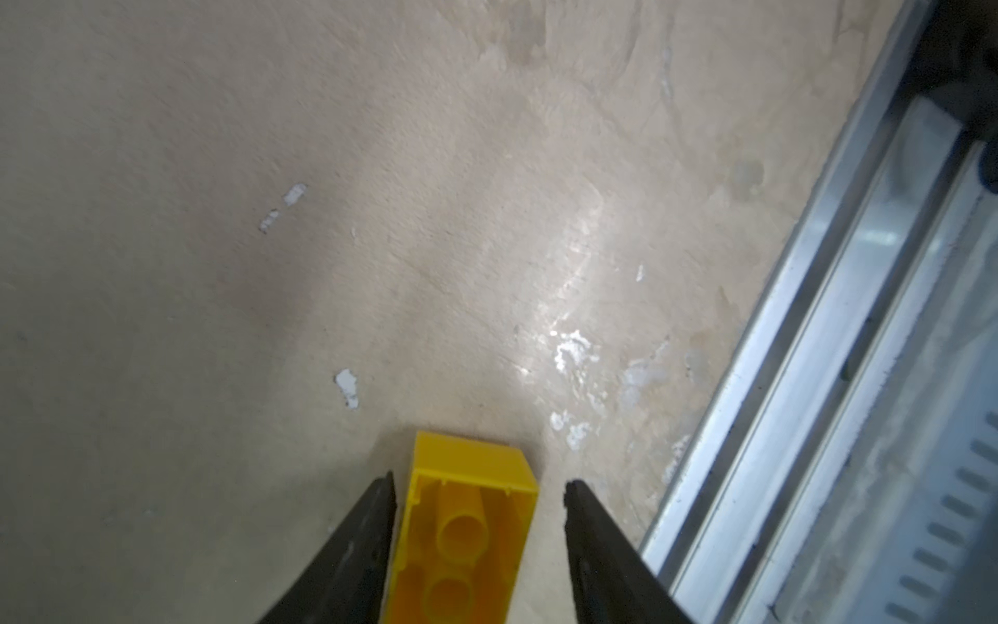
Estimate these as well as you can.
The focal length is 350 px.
From the wrist camera's point of view, how high or low is the yellow lego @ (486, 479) relative to the gripper's aim, in centimetres?
1.3 up
